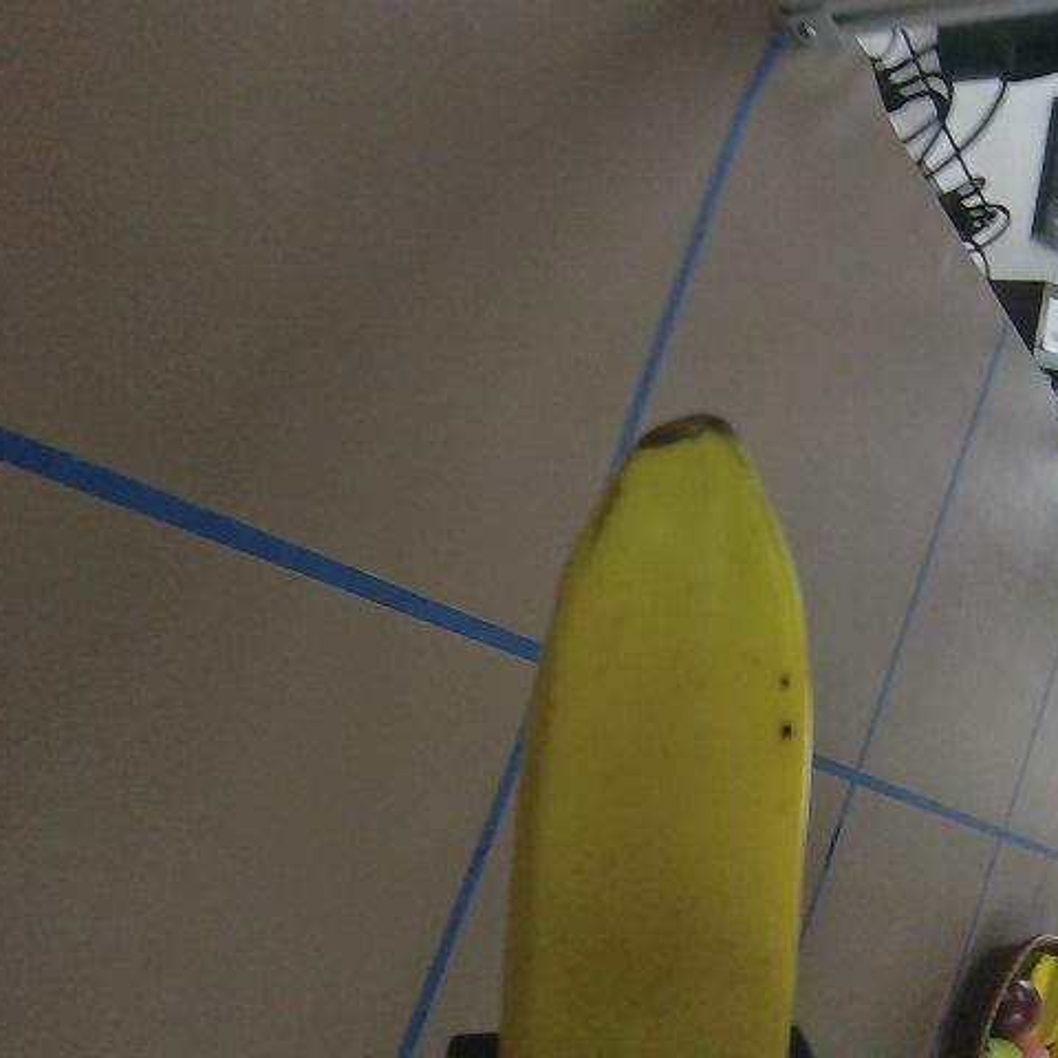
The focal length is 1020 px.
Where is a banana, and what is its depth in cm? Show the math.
Location: (664, 794)
Opposite edges: (529, 731), (809, 751)
Apparent span = √((809 − 529)² + (751 − 731)²) = 281 px
Real span ≈ 3.7 cm
Distance = focal length × real span ÷ apparent span = 1020 × 3.7 ÷ 281 = 13.4 cm
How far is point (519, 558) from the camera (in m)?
0.494
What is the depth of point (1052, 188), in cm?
111.8
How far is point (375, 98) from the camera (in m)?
0.388
